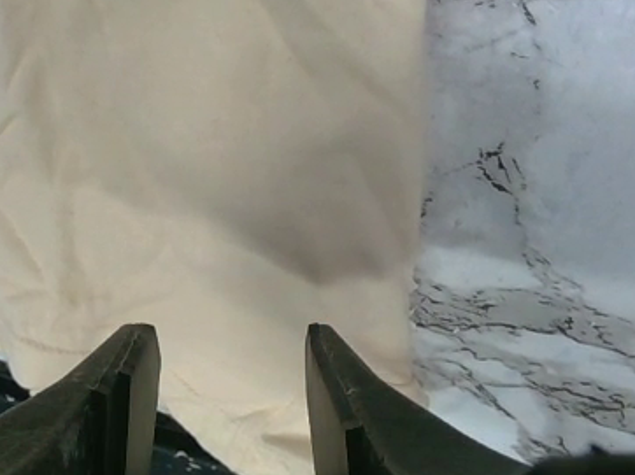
At what distance from the camera does the surface at x=523, y=249 appear?
Answer:
approx. 173 millimeters
Out of the surface at x=353, y=207 and the surface at x=420, y=416, which one is the farther away?
Answer:
the surface at x=353, y=207
Is distance camera to the surface at x=85, y=344 smaller than 500 millimeters?
Answer:
yep
Which of the surface at x=286, y=442 and the surface at x=432, y=56 is the camera farther from?
Answer:
the surface at x=286, y=442
Distance of the surface at x=27, y=393 relative to the surface at x=420, y=416?
Answer:
approx. 201 millimeters
What's the camera depth reading for the surface at x=27, y=393?
Answer:
approx. 249 millimeters
Say how far the surface at x=286, y=442 is from the surface at x=432, y=56.
Answer:
approx. 139 millimeters
